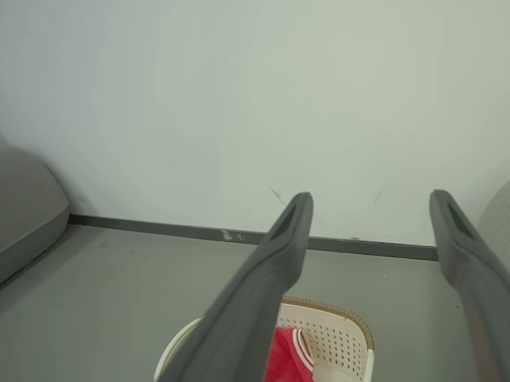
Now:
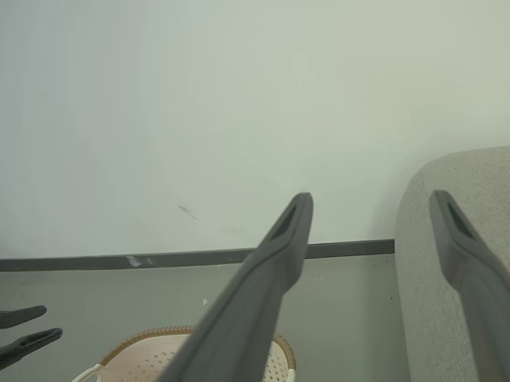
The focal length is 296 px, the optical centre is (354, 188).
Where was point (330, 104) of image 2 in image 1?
[424, 112]
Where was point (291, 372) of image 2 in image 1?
[371, 352]
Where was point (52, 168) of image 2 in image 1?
[175, 148]
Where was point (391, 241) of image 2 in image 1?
hidden
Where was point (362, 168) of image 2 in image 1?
[444, 176]
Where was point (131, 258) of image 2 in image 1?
[225, 232]
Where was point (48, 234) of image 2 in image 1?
[160, 203]
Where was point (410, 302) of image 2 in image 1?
hidden
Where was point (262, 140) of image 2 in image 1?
[354, 141]
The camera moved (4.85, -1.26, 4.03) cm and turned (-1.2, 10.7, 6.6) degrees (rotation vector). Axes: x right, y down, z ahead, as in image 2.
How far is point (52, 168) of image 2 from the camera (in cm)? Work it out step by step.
Same point in image 1: (175, 148)
Lens distortion: too large to triangulate
Depth ≈ 57.6 cm
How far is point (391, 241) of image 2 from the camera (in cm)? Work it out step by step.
Same point in image 1: hidden, so can't triangulate
Depth ≈ 69.1 cm
